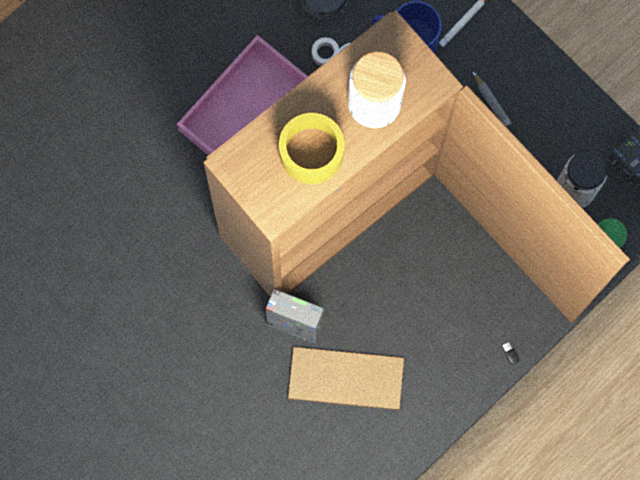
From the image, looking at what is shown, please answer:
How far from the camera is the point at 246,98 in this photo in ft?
10.679

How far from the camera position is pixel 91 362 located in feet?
10.356

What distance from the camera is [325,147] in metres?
2.697

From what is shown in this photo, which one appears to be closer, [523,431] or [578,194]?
[578,194]

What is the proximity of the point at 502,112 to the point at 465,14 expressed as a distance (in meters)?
0.197

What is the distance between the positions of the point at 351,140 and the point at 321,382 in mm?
587

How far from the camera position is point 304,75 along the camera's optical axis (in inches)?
126.97

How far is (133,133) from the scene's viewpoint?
10.639ft

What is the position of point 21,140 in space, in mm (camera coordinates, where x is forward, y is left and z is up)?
(3238, 535, 178)

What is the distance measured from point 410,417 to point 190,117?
66.0cm

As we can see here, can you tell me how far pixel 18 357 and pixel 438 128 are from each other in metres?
0.857

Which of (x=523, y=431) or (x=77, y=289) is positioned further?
(x=523, y=431)

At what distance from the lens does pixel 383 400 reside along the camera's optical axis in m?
3.125

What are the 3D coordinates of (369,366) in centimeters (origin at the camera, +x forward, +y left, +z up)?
(313.8, -8.6, -21.9)

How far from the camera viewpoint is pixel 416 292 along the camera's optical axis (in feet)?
10.458

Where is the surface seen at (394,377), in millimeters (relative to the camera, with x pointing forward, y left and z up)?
(3134, -129, -238)

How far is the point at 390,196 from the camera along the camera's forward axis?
320.7cm

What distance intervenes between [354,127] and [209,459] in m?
0.731

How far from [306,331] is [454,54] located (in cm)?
59.9

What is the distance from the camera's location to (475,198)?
10.196 ft
